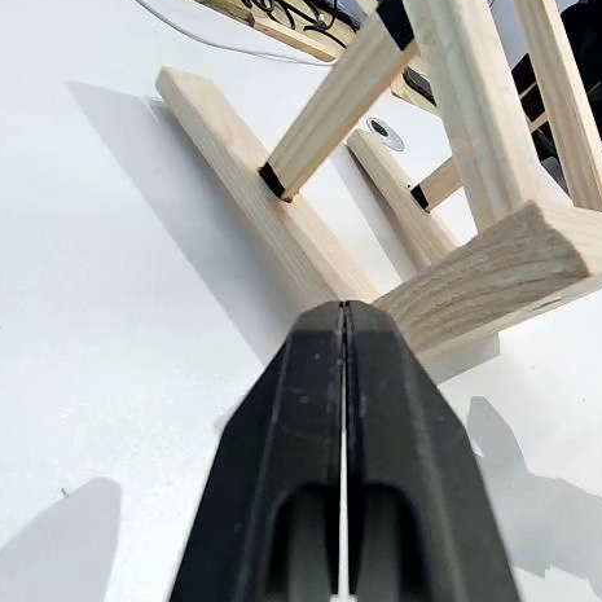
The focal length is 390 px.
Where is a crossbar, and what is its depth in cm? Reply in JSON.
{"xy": [329, 109], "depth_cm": 20.1}
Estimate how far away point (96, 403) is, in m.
0.148
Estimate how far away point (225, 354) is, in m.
0.190
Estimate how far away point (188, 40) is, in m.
0.344
